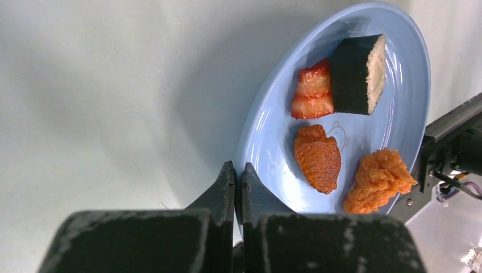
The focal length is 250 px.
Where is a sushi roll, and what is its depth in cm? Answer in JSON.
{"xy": [358, 74], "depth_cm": 14.0}
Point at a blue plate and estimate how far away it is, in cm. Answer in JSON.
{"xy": [398, 114], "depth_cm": 21.8}
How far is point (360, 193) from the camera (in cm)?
21.4
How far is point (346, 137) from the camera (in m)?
0.201
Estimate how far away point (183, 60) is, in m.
0.146
